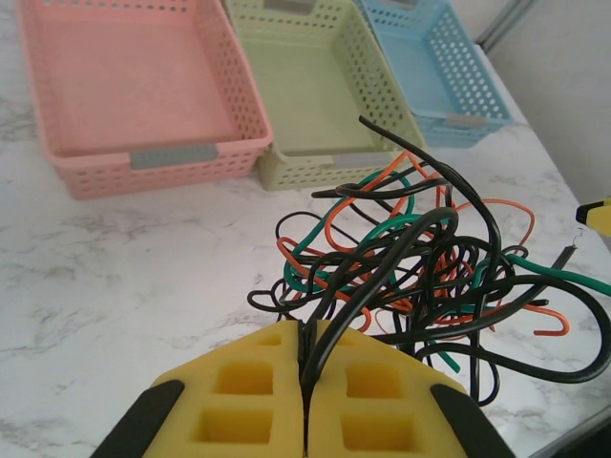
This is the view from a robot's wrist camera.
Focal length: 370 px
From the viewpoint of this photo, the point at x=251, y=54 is fifty-five centimetres away.
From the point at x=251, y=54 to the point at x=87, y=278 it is thirty-nine centimetres.
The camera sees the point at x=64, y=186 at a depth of thirty-eight centimetres.
